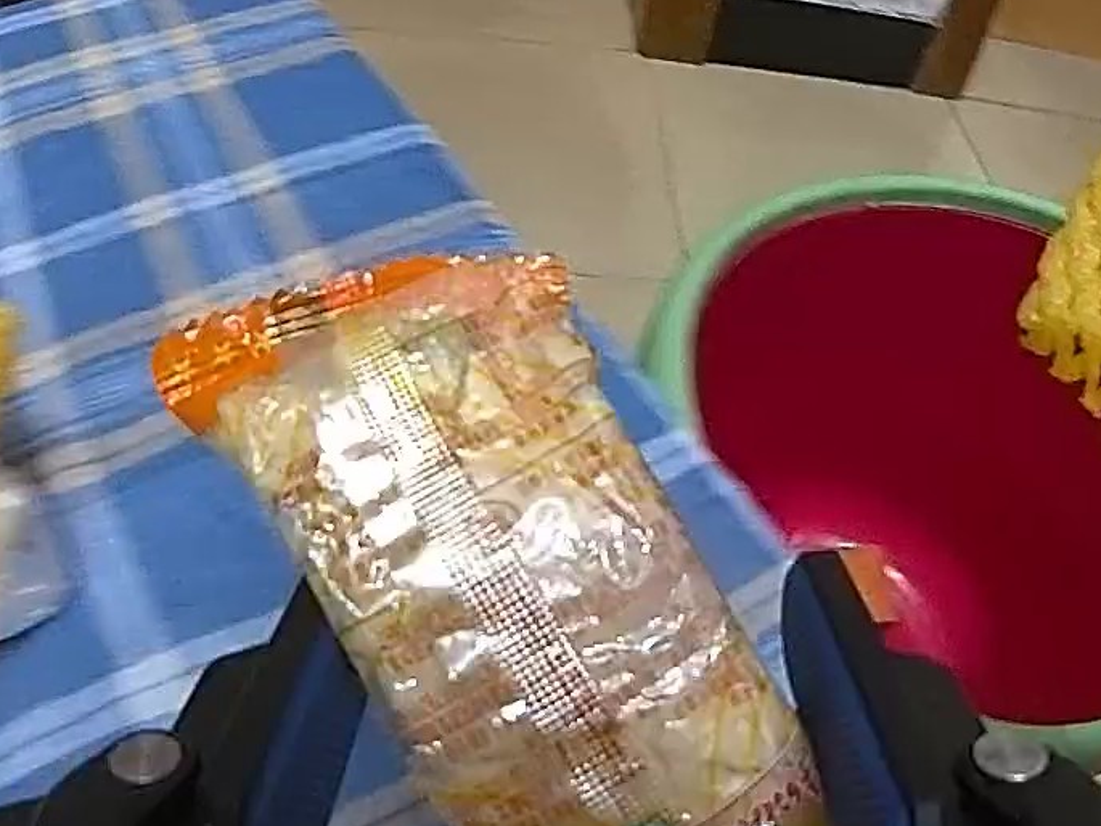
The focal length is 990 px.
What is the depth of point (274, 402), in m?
0.106
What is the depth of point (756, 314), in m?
0.388
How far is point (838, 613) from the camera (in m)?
0.101
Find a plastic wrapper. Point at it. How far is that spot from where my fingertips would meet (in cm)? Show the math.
Where the fingertips would meet: at (589, 573), depth ≈ 13.1 cm
Plastic wrapper: at (508, 576), depth ≈ 10.0 cm
Forward = object depth - fingertip depth = 10.0 - 13.1 = -3.1 cm
Right of the fingertips ≈ -0.8 cm
Down from the fingertips ≈ -0.8 cm
Total distance = sqrt(forward^2 + right^2 + down^2) = sqrt((-3.1)^2 + (-0.8)^2 + (-0.8)^2) = 3.3 cm
